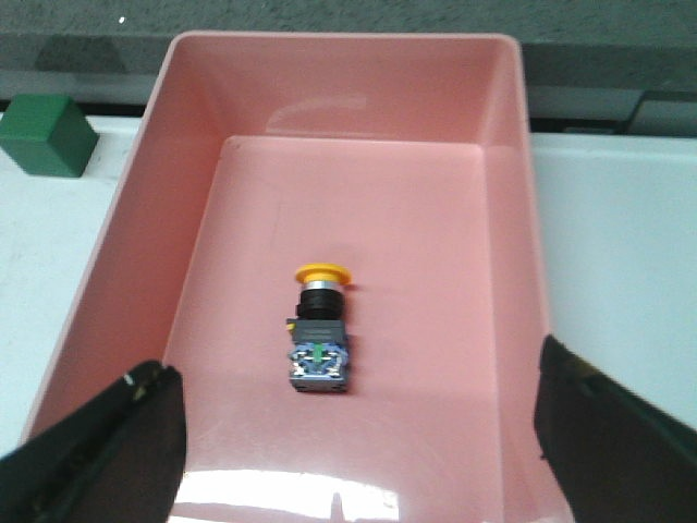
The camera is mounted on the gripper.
How far away from the viewer does the pink bin at (193, 222) sit?
Answer:
Roughly 15.8 in.
What distance is pixel (339, 410) from the camera at?
Answer:
Roughly 13.1 in.
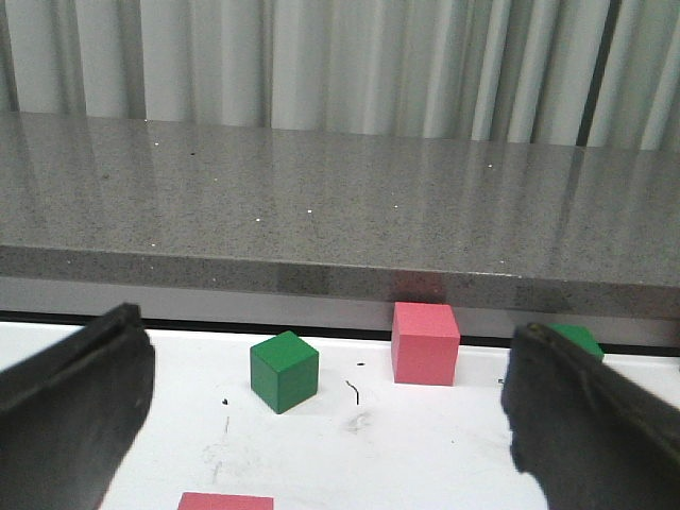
How far away from the viewer does the pink cube at (425, 342) sit?
Answer:
Roughly 20.2 in.
What distance is the green cube at (284, 370) from the camera at?
Answer:
Roughly 18.5 in.
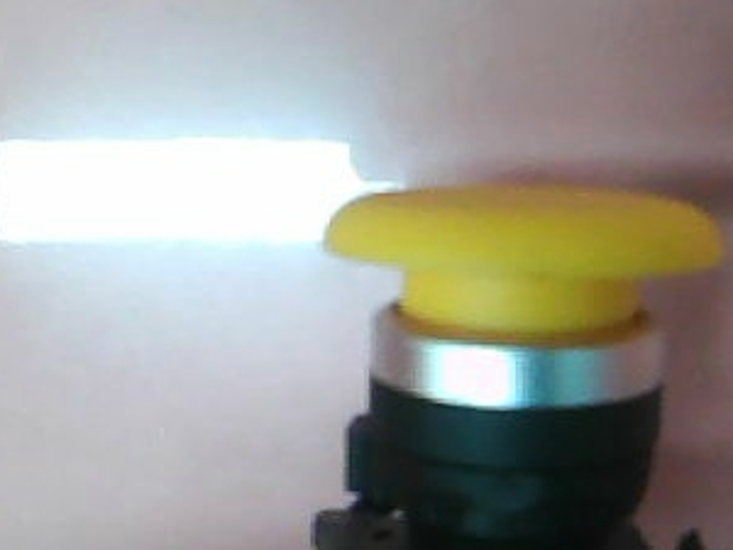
How far away from the viewer does pixel (182, 11) sit?
Answer:
Roughly 6.3 in.
What distance is the button at (514, 419) from the camera at?
Answer:
Roughly 4.0 in.
